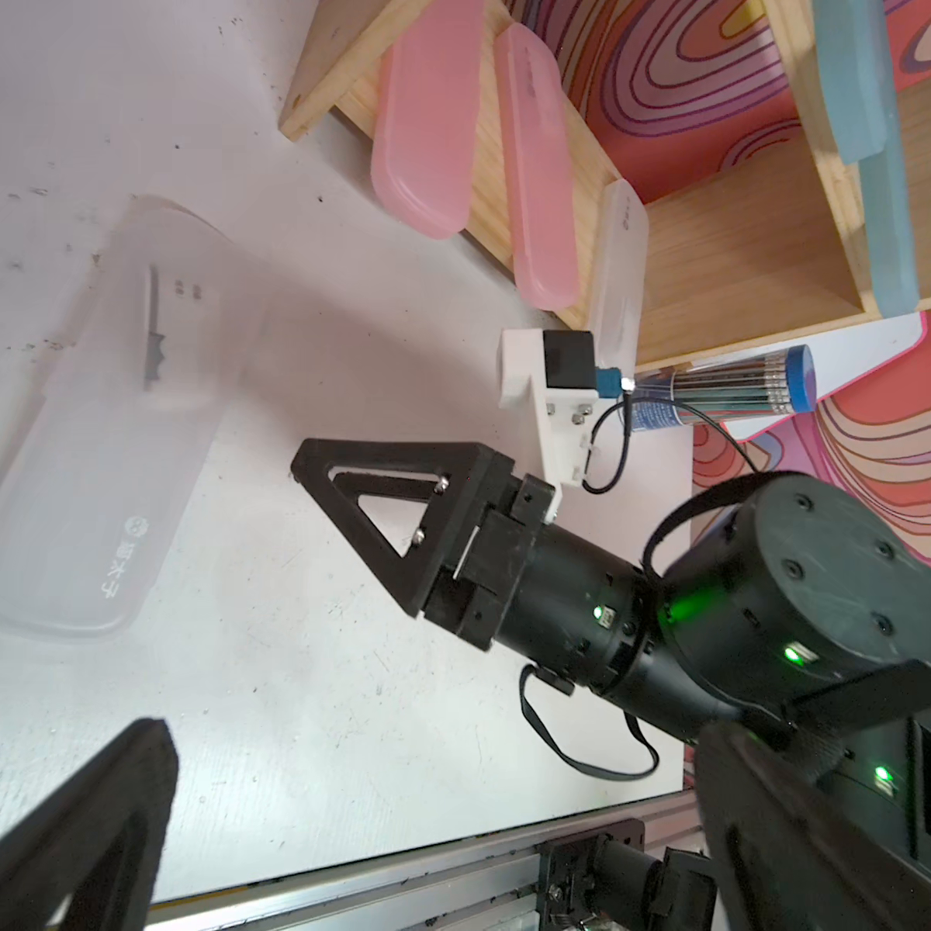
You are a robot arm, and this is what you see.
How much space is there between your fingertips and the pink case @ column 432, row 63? 387 millimetres
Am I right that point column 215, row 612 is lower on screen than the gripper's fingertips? no
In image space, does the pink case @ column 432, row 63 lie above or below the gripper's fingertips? above
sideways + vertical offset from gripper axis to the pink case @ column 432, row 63 10 millimetres to the left, 151 millimetres up
